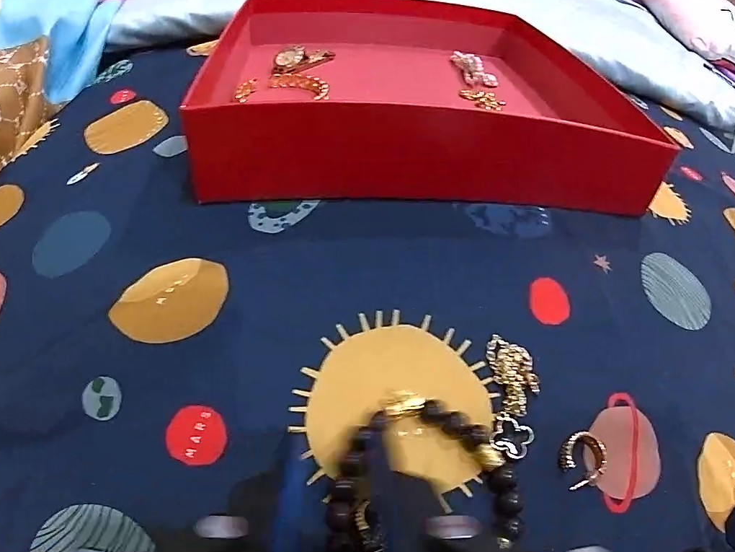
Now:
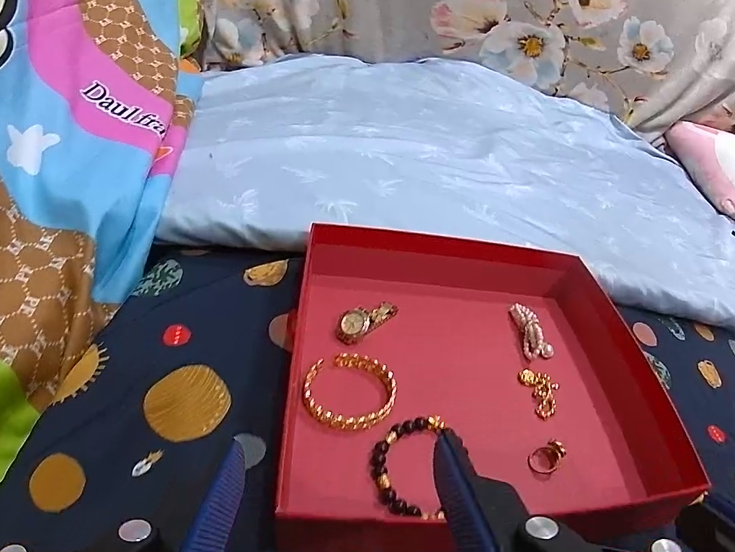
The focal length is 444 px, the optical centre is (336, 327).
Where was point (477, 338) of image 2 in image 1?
[416, 71]
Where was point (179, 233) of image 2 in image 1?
[128, 34]
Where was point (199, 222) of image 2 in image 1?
[147, 20]
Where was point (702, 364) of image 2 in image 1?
[669, 129]
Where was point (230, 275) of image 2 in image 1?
[176, 54]
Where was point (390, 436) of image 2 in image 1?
hidden
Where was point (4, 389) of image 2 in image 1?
out of view
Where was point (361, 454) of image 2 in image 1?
hidden
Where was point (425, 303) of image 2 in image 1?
[363, 52]
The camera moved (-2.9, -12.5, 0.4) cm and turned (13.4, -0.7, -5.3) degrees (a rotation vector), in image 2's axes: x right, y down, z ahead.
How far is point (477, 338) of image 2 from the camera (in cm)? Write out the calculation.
Match in image 1: (416, 71)
Lens distortion: too large to triangulate
Depth by eye ≈ 33.2 cm
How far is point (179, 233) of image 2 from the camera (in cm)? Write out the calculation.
Match in image 1: (128, 34)
Lens distortion: too large to triangulate
Depth by eye ≈ 36.5 cm
